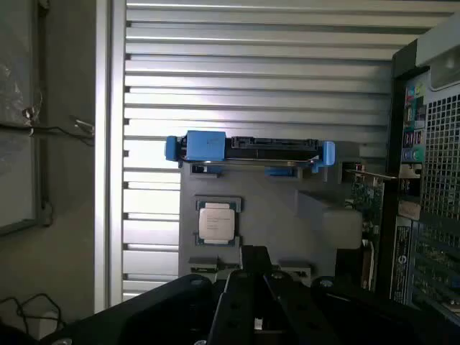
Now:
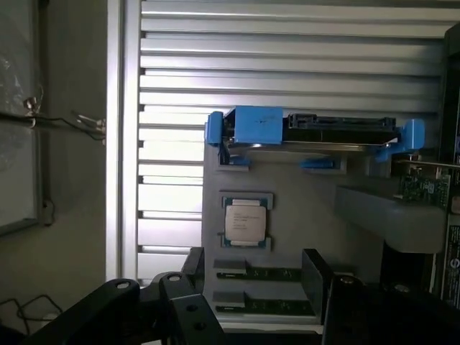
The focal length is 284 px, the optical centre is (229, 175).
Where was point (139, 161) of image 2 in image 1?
[124, 169]
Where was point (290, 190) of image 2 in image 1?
[257, 195]
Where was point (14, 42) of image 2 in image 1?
[14, 50]
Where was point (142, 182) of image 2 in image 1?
[127, 187]
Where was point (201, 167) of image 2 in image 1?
[179, 174]
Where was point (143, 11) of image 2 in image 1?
[127, 36]
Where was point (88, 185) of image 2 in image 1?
[86, 187]
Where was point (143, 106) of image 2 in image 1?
[128, 119]
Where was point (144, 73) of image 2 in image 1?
[128, 91]
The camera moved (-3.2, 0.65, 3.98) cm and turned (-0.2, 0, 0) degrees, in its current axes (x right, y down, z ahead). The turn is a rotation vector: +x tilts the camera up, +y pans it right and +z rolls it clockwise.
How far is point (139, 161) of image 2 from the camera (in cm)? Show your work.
Same point in image 1: (124, 169)
Lens distortion: small
With the camera's turn undone = (124, 169) rotated by (0.2, 0, 0) degrees = (124, 168)
Disparity in x = 124 - 139 = -15 px
Pixels from centre = 124 - 229 = -105 px
Depth = (focal length · move right - pixels from centre · move ahead) / disparity = (284 · (-3.2) - (-105) · 3.98) / (-15) = (-908.8 - (-417.9)) / (-15) = -490.9 / (-15) = 32.7 cm
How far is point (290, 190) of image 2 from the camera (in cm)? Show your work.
Same point in image 1: (257, 195)
Lens distortion: small
With the camera's turn undone = (257, 195) rotated by (0.2, 0, 0) degrees = (257, 194)
Disparity in x = 257 - 290 = -33 px
Pixels from centre = 257 - 229 = 28 px
Depth = (focal length · move right - pixels from centre · move ahead) / disparity = (284 · (-3.2) - 28 · 3.98) / (-33) = (-908.8 - 111.44) / (-33) = -1020.24 / (-33) = 30.9 cm
